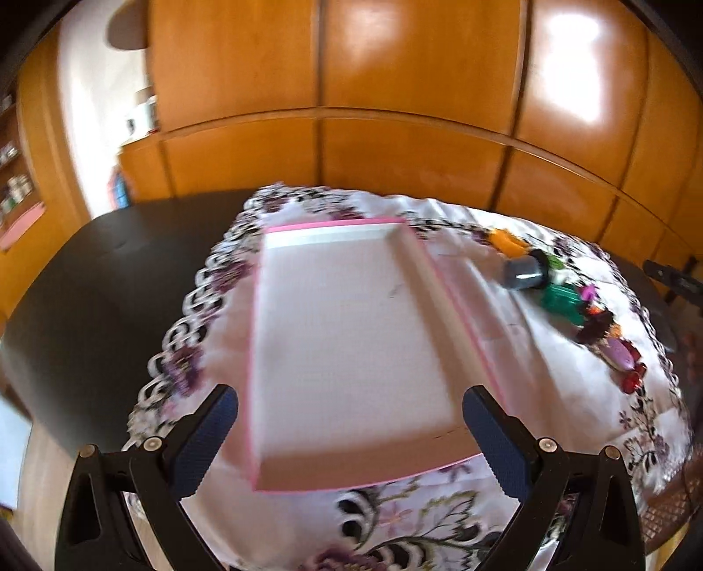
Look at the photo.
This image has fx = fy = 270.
Operator: depth of the shallow pink-edged cardboard box at (347, 343)
A rough figure will do.
Robot: 249 millimetres
Operator: Let me know the depth of the floral tablecloth at (396, 518). A rough figure will do.
Robot: 149 millimetres
Operator: How far into the scene is the grey cup at (525, 275), counting from the camera? A rough figure will do.
Robot: 295 millimetres
Operator: Which is closer to the camera if you compare pixel (557, 415) and pixel (225, 138)?
Robot: Pixel (557, 415)
Operator: Depth ordering question: pixel (422, 252) in front of pixel (379, 382) relative to the camera?
Robot: Nope
Operator: Pixel (529, 398) nearer to the lens than pixel (329, 140)?
Robot: Yep
Operator: Where along the depth axis is pixel (177, 189), counting from the camera? A rough figure will do.
Robot: 527 millimetres
